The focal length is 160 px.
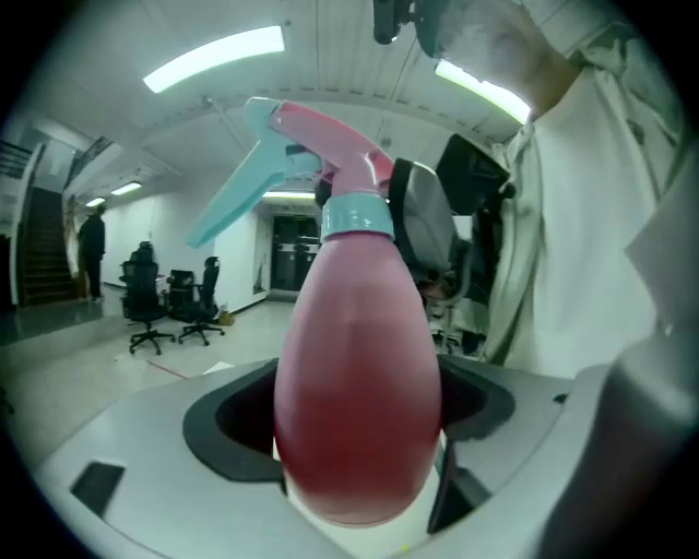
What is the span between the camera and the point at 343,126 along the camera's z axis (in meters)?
0.078

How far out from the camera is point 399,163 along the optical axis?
7.7 cm

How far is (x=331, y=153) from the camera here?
80mm

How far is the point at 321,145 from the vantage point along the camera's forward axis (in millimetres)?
80

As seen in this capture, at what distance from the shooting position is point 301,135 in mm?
78

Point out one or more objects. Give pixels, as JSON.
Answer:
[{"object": "teal trigger", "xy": [236, 202]}]

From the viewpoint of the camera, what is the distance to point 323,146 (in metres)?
0.080

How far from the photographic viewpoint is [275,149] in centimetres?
8.9

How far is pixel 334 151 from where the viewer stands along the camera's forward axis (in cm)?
8.0
